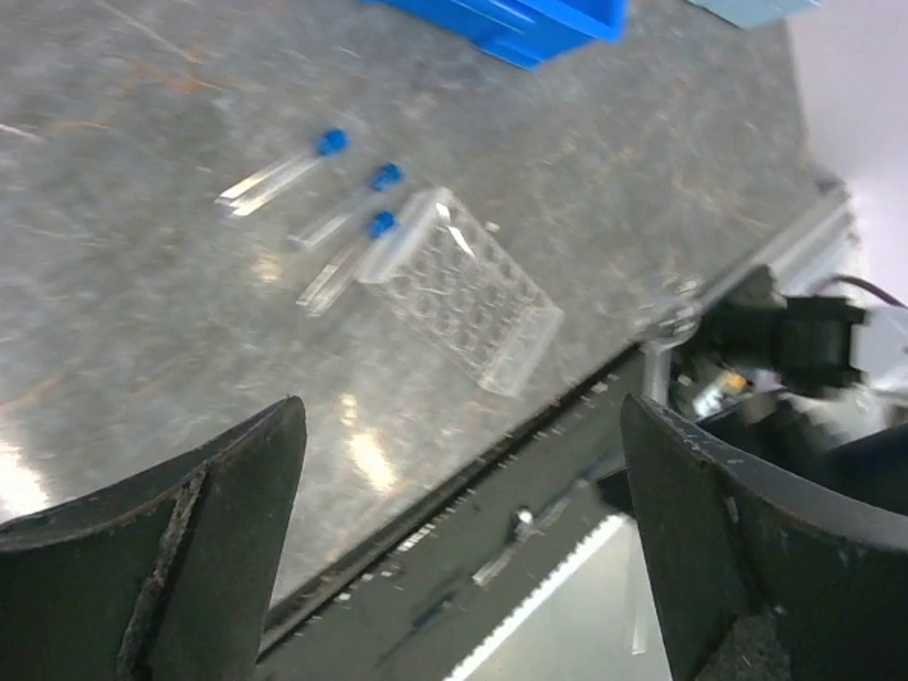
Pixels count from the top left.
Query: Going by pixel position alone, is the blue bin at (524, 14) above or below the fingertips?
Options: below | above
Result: above
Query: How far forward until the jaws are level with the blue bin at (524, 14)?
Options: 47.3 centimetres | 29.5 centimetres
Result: 29.5 centimetres
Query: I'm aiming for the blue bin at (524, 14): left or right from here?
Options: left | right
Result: right
